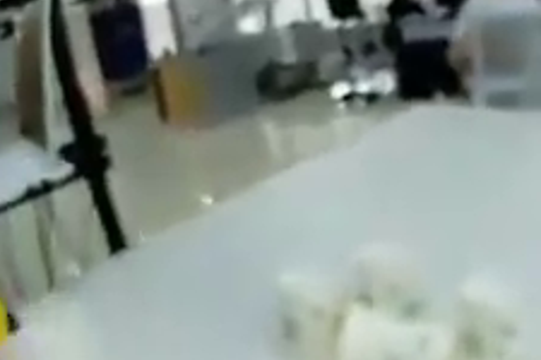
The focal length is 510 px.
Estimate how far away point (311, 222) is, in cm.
72.6
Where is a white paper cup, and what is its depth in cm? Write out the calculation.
Location: (388, 356)
Endpoints: (337, 350), (453, 350)
Size in pixels = 453 - 337 = 116 px
Physical size ≈ 8.6 cm
Depth = focal length × physical size / size in pixels = 510 × 8.6 / 116 = 37.8 cm
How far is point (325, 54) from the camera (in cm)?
561.5
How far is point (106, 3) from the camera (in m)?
5.30
